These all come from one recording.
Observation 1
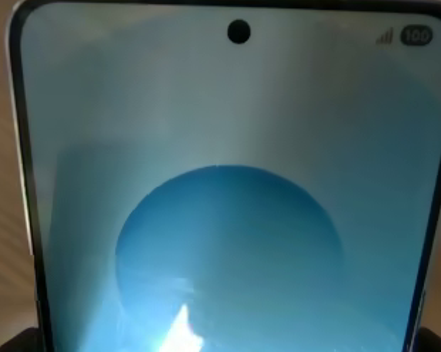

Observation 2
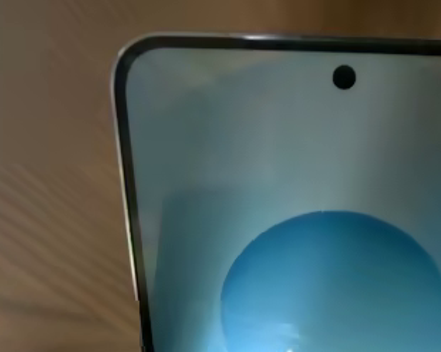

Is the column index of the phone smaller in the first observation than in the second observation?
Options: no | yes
yes

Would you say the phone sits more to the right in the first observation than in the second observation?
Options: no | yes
no

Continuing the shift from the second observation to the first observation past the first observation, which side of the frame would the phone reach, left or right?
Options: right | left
left

